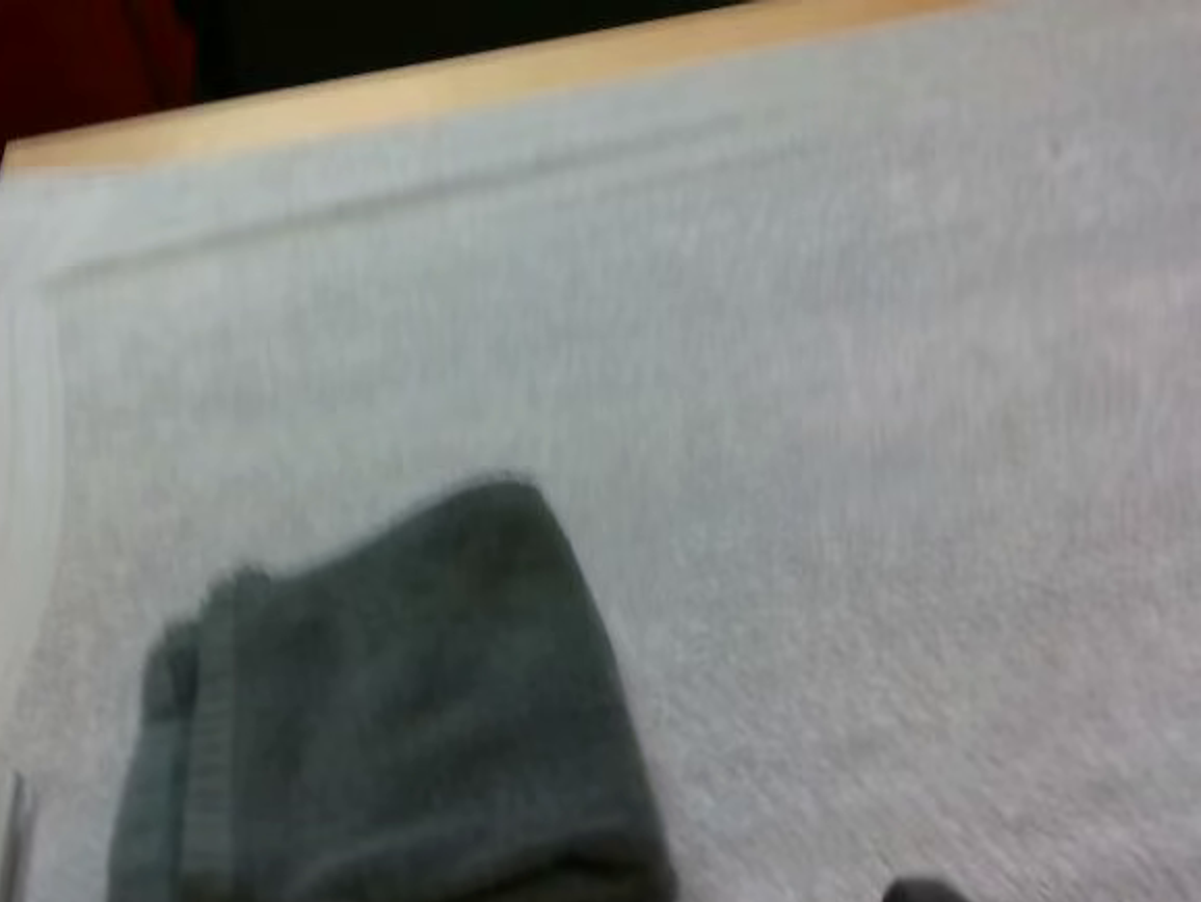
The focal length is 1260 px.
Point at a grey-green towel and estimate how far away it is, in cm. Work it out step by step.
Pixel: (385, 747)
Edge pixels: (117, 824), (623, 697)
Apparent size = sqrt((623 - 117)^2 + (824 - 697)^2) = 522 px
True size ≈ 14.6 cm
Depth = focal length * true size / apparent size = 1260 * 14.6 / 522 = 35.2 cm
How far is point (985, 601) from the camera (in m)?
0.402
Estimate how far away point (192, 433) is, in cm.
48.4
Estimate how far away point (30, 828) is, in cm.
38.5
